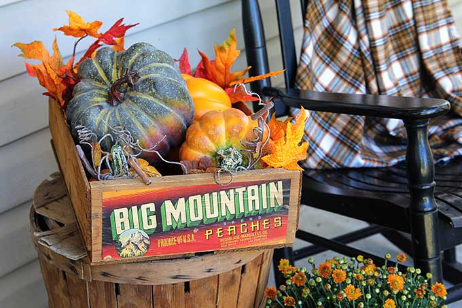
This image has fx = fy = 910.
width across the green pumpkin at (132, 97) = 0.7 feet
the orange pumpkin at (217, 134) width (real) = 0.4 feet
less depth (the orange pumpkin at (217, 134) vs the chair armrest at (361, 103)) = The orange pumpkin
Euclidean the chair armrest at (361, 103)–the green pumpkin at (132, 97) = 1.5 feet
